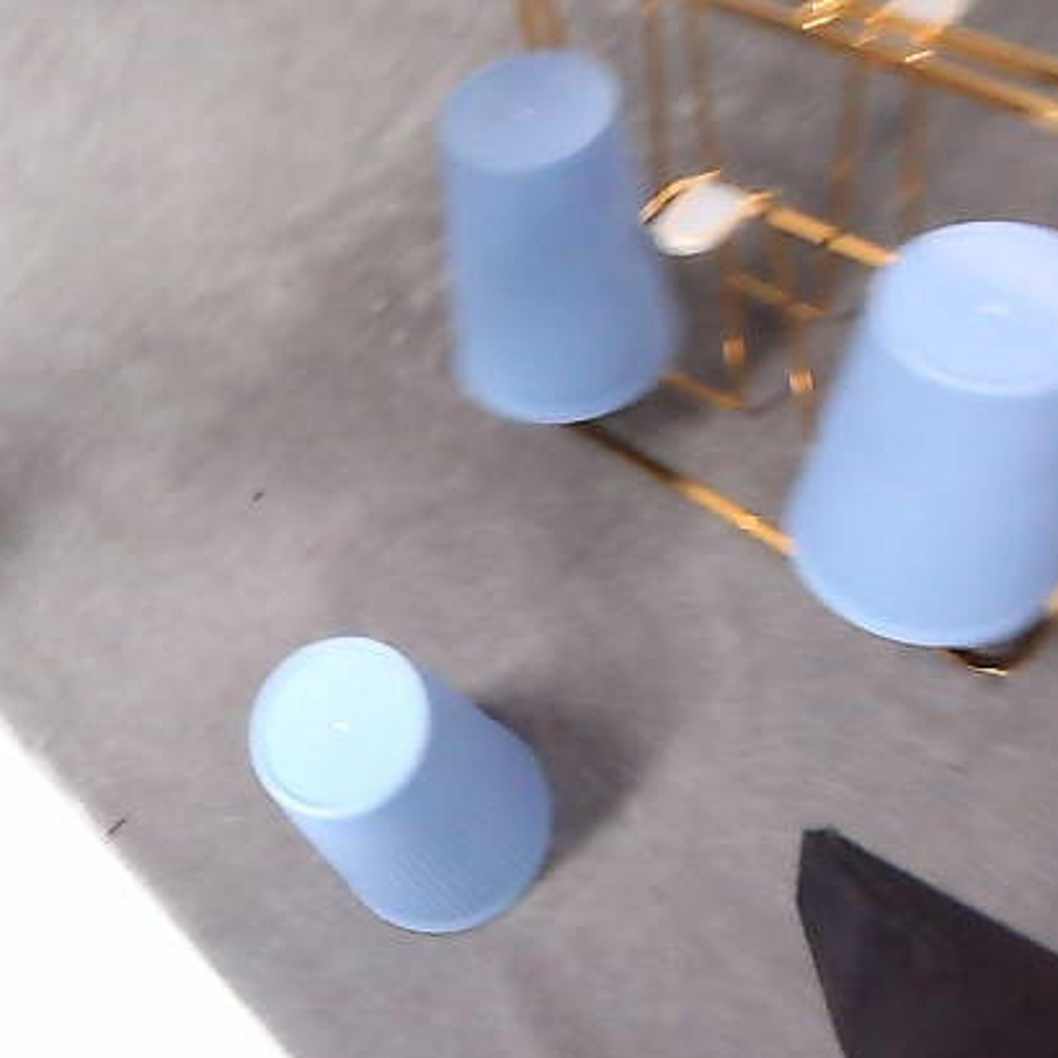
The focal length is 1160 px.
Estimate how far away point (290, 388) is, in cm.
54.8
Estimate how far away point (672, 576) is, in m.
0.44
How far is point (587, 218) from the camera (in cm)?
36.5
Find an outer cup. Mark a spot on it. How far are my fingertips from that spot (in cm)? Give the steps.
Where the fingertips would meet: pixel (378, 871), depth ≈ 12.3 cm
Outer cup: pixel (409, 788), depth ≈ 32.4 cm
Ahead = object depth - fingertip depth = 32.4 - 12.3 = 20.1 cm
Right of the fingertips ≈ 1.0 cm
Down from the fingertips ≈ 2.5 cm
Distance = √(ahead² + right² + down²) = √(20.1² + 1.0² + 2.5²) = 20.3 cm
